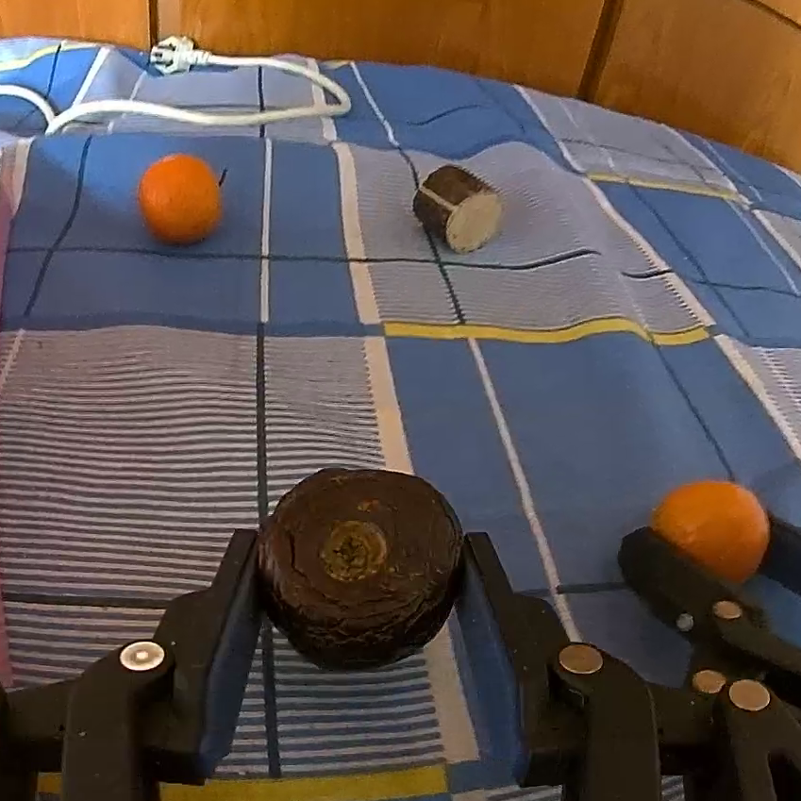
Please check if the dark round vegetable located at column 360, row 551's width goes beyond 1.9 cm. Yes.
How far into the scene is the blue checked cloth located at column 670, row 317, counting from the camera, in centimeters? Around 24.4 cm.
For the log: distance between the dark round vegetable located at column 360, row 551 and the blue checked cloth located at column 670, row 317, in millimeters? It's about 213 mm.
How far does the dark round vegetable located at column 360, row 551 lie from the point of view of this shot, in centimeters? 10.4 cm, roughly.
